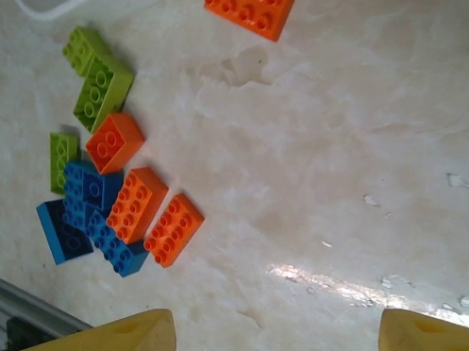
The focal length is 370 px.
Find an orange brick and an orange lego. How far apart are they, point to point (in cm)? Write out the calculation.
Orange brick: pixel (141, 196), depth ≈ 31.3 cm
Orange lego: pixel (259, 6), depth ≈ 24.6 cm
Gap in the image plane ≈ 16.4 cm
Depth gap = 31.3 - 24.6 = 6.7 cm
Straight-line distance = √(gap in the image plane² + depth gap²) = √(16.4² + 6.7²) = 17.7 cm
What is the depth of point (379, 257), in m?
0.240
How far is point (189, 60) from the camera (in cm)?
29.3
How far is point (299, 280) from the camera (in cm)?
27.2
